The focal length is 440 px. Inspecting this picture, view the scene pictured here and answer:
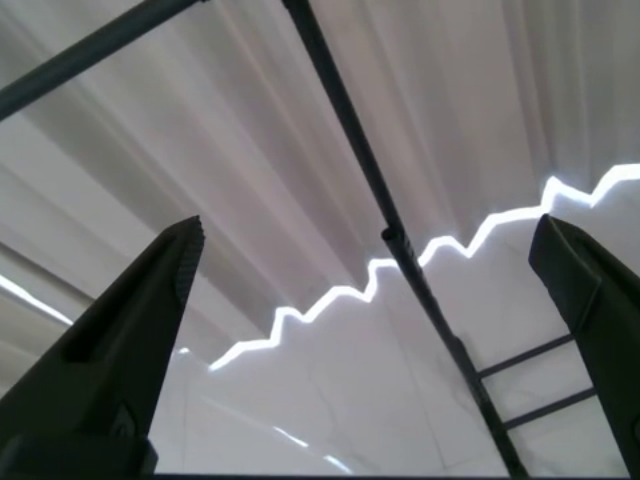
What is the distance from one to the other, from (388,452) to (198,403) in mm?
645

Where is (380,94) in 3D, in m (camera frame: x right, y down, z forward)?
(0.142, -0.341, 1.016)

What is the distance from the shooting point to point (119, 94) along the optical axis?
0.90 metres

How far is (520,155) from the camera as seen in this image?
1.20 m

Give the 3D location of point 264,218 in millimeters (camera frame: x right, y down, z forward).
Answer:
(-150, -59, 1191)

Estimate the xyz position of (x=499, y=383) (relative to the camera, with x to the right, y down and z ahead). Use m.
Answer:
(0.466, 0.373, 1.115)

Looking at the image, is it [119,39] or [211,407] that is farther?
[211,407]

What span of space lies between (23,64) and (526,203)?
1.29 m

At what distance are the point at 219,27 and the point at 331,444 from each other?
3.453 feet

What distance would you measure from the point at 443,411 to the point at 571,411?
300 mm

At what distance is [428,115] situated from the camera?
1.07 metres

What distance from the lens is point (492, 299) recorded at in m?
1.24

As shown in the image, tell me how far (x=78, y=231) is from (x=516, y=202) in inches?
47.97

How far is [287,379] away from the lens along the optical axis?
4.409 feet

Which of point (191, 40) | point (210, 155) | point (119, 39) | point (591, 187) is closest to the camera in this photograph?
point (119, 39)

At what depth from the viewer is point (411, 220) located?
1.31 metres

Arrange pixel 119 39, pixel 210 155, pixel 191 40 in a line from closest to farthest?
pixel 119 39 < pixel 191 40 < pixel 210 155

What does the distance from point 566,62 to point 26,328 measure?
5.463ft

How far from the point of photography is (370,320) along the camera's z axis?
135.0cm

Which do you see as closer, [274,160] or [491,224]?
[274,160]

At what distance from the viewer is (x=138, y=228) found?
43.62 inches

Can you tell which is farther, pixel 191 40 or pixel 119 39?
pixel 191 40

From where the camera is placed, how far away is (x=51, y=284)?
48.15 inches
